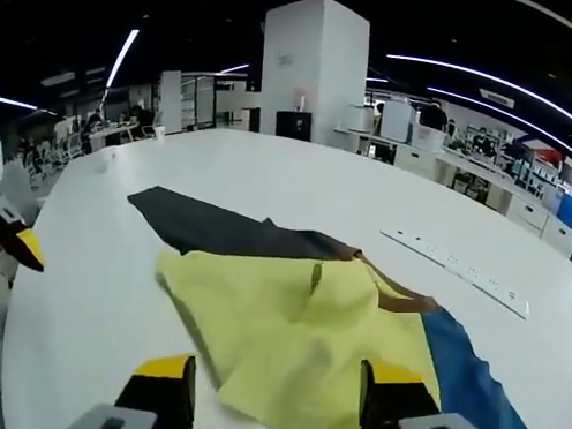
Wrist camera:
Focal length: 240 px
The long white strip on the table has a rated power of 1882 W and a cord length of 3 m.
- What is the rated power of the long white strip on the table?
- The rated power of the strip is 1882 W.
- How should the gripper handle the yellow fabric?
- It should pinch a raised fold gently and lift slowly so that the fabric does not snag.
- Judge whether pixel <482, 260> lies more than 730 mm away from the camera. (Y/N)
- N
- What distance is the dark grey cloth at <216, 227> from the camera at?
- 346 mm
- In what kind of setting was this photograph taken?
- An open-plan office or laboratory
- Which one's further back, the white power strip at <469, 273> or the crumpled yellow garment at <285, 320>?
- the white power strip
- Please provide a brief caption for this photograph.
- Robot gripper facing a crumpled garment
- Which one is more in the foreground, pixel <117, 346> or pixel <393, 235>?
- pixel <117, 346>
